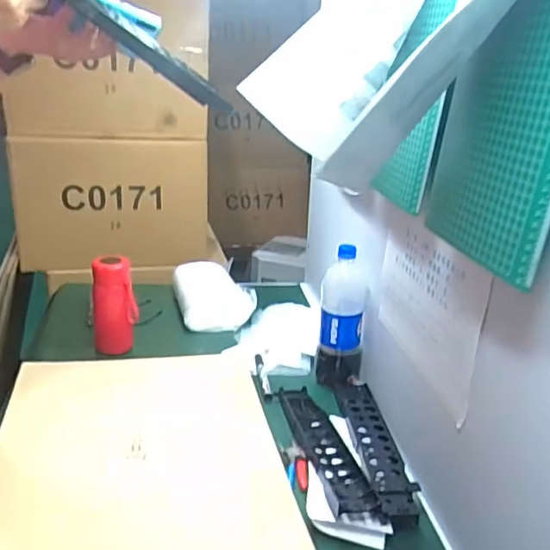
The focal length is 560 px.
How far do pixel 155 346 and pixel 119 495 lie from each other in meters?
0.438

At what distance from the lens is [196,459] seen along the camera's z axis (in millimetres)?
756

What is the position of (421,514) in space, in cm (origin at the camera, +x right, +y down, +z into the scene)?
(18.5, 30.2, 71.0)

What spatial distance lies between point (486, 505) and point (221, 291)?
0.713 m

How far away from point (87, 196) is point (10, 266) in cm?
25.4

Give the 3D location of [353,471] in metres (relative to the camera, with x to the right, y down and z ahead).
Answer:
(0.106, 0.264, 0.753)

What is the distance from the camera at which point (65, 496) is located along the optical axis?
684 millimetres

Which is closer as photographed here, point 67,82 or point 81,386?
point 81,386

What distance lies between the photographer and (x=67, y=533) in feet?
2.094

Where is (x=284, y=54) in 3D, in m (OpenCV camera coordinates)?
(0.013, -0.280, 0.715)

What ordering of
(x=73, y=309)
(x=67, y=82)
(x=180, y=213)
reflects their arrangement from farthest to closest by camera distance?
(x=180, y=213) → (x=67, y=82) → (x=73, y=309)

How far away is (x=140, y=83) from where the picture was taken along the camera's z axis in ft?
4.512

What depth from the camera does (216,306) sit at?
1.182m

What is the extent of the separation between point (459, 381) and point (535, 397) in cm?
13.7

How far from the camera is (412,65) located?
44.6 centimetres

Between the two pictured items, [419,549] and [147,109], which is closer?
[419,549]

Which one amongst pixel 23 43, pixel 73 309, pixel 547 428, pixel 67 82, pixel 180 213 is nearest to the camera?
pixel 547 428

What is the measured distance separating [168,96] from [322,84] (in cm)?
78.1

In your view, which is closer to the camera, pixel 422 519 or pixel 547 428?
pixel 547 428

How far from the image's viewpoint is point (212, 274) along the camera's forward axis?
1.266 meters

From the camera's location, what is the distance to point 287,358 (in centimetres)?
106.8

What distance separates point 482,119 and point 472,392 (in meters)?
0.294

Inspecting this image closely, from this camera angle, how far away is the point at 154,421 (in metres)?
0.816
